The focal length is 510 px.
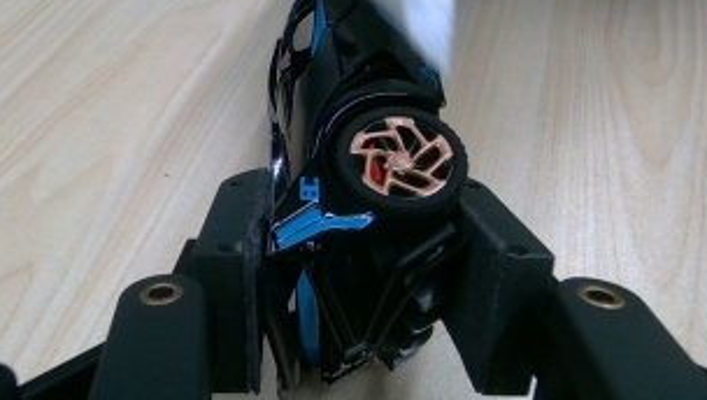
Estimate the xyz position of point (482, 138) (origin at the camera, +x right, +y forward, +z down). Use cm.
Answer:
(4.2, 17.0, -2.1)

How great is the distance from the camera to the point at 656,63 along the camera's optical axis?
19.3 cm

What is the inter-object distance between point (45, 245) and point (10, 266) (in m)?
0.01

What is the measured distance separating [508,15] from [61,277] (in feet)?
0.62

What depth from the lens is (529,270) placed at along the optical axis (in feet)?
0.23

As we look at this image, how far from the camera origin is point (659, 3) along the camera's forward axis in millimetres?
213

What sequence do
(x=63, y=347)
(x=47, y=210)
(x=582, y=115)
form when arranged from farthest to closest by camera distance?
(x=582, y=115) > (x=47, y=210) > (x=63, y=347)

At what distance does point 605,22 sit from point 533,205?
0.10m

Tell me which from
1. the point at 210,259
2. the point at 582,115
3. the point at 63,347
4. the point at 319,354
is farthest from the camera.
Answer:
the point at 582,115

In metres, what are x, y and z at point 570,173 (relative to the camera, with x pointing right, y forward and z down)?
(0.067, 0.164, -0.009)

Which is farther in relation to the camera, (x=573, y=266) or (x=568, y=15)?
(x=568, y=15)

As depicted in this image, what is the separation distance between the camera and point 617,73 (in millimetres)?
190

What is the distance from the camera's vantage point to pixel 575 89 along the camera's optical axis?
18.4cm

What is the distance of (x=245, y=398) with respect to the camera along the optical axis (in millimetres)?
123

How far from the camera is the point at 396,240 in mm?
78

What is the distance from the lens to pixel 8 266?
13.9 centimetres

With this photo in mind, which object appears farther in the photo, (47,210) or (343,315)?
(47,210)

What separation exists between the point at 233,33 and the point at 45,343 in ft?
0.43

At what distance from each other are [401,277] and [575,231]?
0.307ft

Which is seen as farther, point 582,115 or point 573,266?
point 582,115

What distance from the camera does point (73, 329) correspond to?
0.13 m

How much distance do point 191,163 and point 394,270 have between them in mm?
105

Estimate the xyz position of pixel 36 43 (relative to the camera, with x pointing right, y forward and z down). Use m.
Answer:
(-0.130, 0.192, -0.064)
